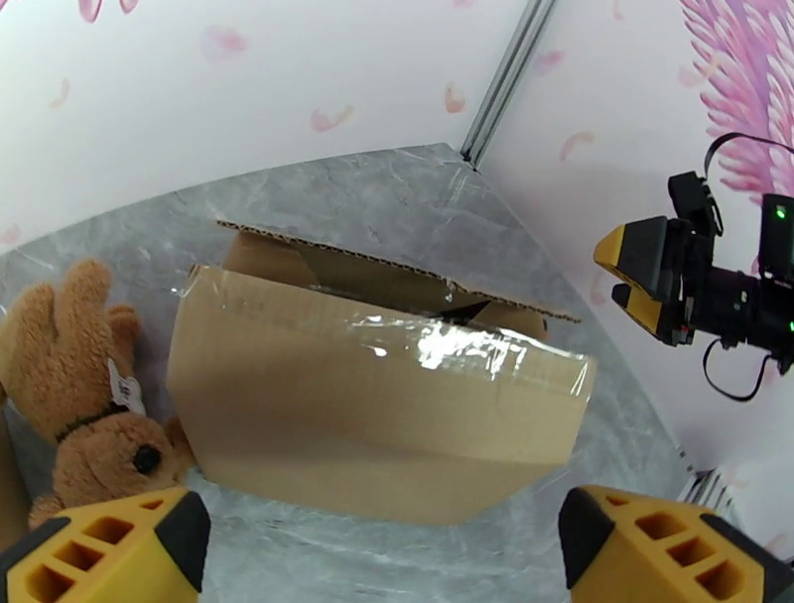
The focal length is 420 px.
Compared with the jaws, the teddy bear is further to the left in the image.
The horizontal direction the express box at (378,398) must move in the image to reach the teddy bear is left.
